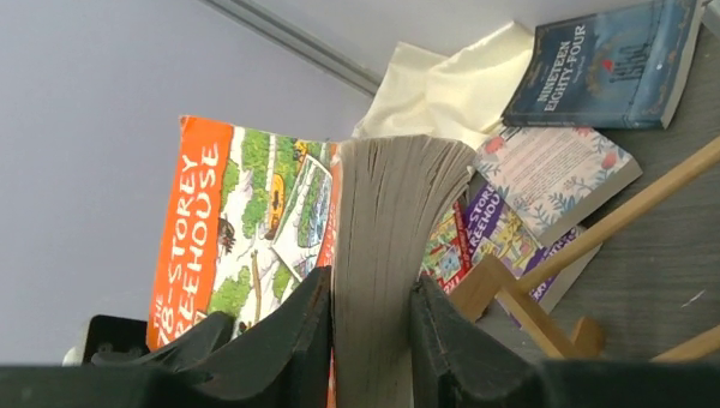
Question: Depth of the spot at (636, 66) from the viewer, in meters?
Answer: 0.555 m.

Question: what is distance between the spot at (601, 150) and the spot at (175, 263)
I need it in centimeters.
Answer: 46.2 cm

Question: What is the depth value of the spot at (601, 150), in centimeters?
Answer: Its depth is about 55.0 cm.

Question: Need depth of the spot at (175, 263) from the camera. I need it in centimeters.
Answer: It's 26.7 cm away.

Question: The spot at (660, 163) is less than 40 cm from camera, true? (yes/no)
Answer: no

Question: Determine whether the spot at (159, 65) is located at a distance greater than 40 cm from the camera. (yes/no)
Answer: yes

